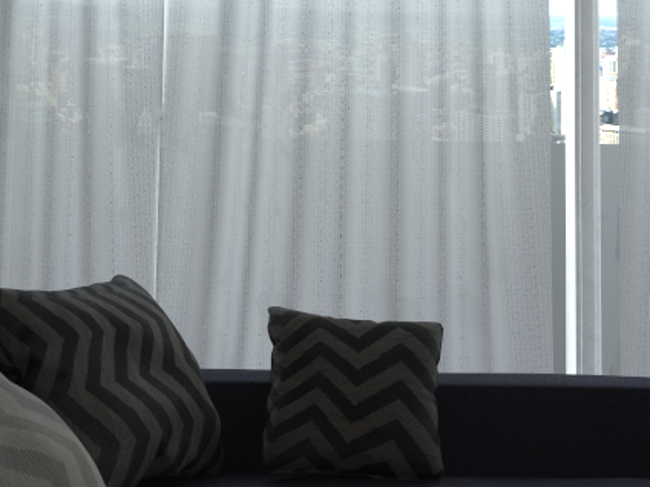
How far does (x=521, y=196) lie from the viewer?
389 cm

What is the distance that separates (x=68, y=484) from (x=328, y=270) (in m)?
1.98

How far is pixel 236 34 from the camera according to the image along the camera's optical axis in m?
3.81

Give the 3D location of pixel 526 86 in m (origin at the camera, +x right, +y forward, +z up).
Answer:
(0.58, 3.88, 0.45)

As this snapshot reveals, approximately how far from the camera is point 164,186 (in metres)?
3.83

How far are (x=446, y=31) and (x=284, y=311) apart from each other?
106cm

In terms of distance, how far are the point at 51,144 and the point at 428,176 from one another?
1.07 metres

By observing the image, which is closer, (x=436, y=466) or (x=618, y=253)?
(x=436, y=466)

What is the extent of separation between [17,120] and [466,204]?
1294mm

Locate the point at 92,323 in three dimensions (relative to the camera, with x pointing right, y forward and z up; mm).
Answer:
(-482, 2867, -164)

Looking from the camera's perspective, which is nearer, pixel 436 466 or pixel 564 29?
pixel 436 466

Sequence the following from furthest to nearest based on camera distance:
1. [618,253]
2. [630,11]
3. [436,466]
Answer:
[618,253], [630,11], [436,466]

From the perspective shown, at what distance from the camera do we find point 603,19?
4.04 m

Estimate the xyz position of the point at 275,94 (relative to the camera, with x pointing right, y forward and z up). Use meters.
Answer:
(-0.14, 3.87, 0.43)

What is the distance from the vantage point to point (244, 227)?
385 cm

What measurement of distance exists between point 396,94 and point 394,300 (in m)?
0.57

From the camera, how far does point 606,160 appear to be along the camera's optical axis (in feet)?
13.3

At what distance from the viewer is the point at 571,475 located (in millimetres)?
3279

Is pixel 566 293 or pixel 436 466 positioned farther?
pixel 566 293

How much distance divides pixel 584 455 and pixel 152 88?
59.8 inches

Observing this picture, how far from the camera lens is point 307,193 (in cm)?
384

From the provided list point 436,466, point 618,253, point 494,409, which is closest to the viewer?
point 436,466

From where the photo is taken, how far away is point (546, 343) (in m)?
3.92
